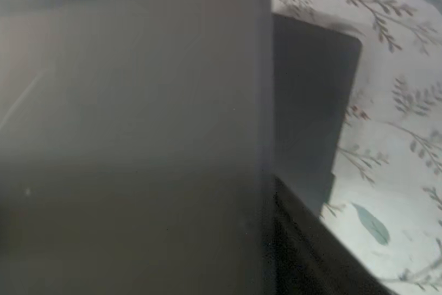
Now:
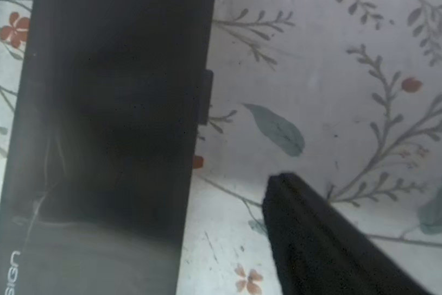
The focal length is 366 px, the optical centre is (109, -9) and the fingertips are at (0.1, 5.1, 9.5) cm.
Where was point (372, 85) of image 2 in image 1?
[439, 214]
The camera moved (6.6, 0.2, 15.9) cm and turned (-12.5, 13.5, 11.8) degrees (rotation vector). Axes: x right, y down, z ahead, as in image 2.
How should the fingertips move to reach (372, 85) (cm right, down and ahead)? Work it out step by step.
Same point in image 1: (439, 214)
Lens distortion: small
Without the rotation = (439, 214) rotated by (12.5, -13.5, -11.8) degrees = (313, 45)
Parallax in x = 313 − 372 = -59 px
Pixels from centre = 313 − 109 = 204 px
Depth = (focal length × move right − pixels from centre × move ahead) / parallax = (366 × 6.6 − 204 × 15.9) / (-59) = (2415.6 − 3243.6) / (-59) = -828 / (-59) = 14.0 cm
Right of the camera ≈ 10.1 cm
Down from the camera ≈ 3.3 cm
Offset = (right, down, depth) − fingertips = (10.1, 3.3, 14.0) − (0.1, 5.1, 9.5) = (10.0, -1.8, 4.5) cm
Is that point where the fingertips would close? no
